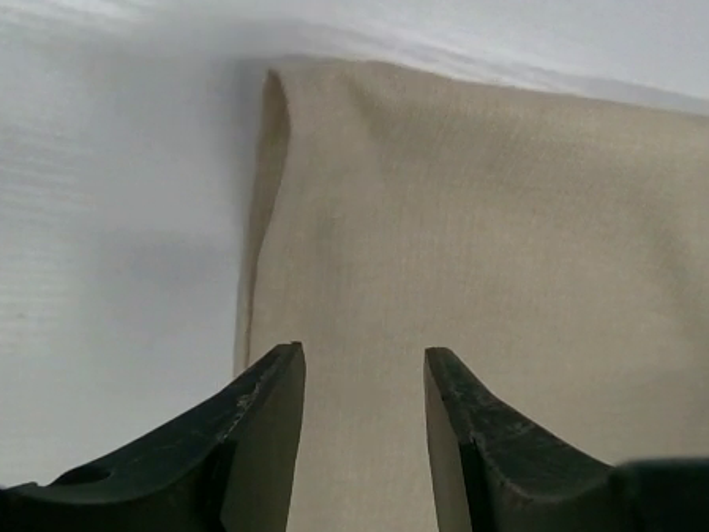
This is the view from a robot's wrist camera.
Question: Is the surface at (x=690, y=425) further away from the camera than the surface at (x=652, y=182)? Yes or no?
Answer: yes

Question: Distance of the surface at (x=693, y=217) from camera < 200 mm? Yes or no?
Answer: no

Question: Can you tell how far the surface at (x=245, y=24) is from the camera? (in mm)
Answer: about 198 mm

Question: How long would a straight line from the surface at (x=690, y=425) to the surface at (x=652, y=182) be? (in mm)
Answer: about 140 mm

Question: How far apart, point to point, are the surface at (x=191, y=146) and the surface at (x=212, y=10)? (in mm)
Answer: about 42 mm

